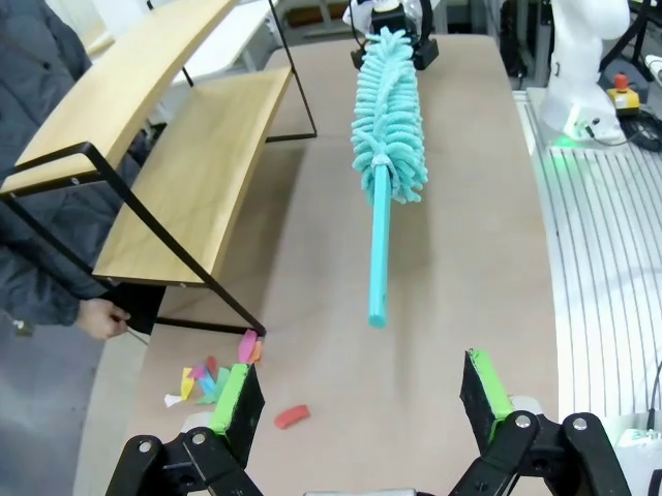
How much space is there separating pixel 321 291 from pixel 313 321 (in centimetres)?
4.6

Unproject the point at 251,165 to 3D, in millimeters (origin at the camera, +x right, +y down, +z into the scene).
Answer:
(-107, -115, 469)

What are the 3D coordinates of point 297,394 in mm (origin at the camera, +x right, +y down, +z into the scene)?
(-48, 180, 460)

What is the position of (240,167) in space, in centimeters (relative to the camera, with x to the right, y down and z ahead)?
(-12.1, -11.1, 46.2)

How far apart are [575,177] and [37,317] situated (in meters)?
1.163

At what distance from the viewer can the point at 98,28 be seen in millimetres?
1864

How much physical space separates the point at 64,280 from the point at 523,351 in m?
0.804

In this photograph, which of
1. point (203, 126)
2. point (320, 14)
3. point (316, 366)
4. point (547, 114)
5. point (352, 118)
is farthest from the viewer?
point (320, 14)

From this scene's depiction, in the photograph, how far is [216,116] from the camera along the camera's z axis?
546 millimetres

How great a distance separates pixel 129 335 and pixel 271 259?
1.378 metres

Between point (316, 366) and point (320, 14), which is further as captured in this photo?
point (320, 14)

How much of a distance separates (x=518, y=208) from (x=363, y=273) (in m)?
0.261

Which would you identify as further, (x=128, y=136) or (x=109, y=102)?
(x=109, y=102)

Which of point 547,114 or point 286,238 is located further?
point 547,114

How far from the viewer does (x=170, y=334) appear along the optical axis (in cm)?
54.8

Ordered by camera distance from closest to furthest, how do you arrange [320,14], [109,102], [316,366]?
[109,102], [316,366], [320,14]

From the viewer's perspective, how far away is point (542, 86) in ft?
5.990

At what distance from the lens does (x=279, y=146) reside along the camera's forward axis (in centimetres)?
71.8

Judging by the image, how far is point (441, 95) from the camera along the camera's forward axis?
703 mm

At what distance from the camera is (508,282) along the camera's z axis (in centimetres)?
47.4

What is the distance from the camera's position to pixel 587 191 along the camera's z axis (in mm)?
674

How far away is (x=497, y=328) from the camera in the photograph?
0.446 metres

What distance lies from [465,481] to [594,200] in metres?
0.798
